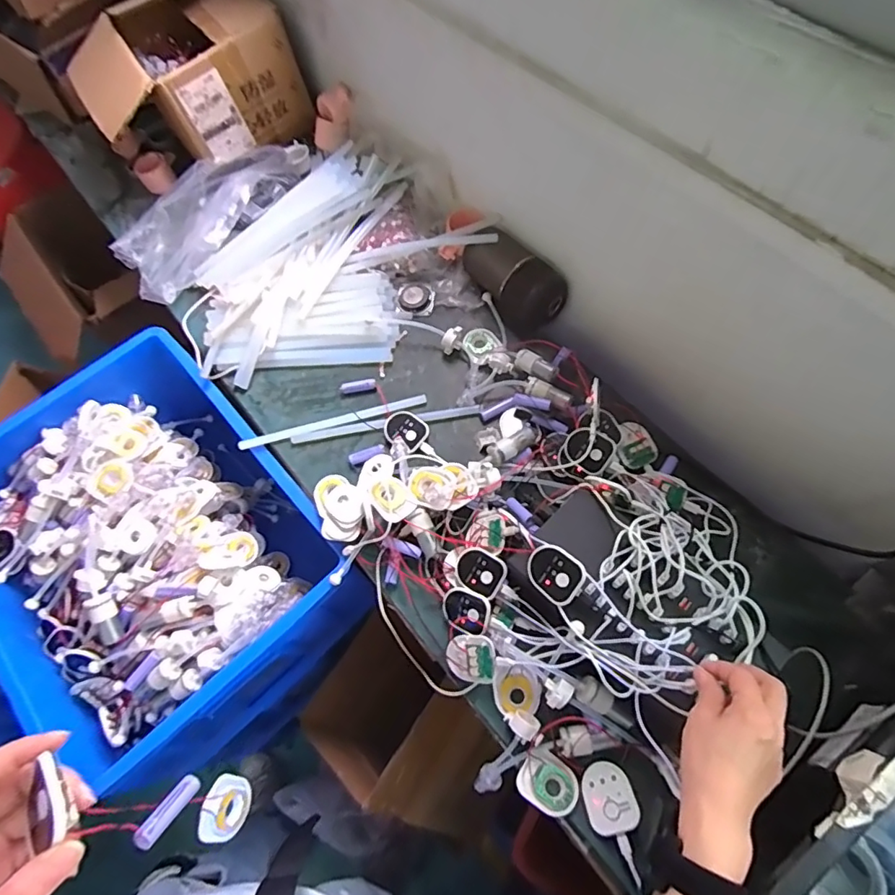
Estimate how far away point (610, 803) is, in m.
0.502
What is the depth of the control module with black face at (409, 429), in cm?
70.9
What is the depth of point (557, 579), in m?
0.531
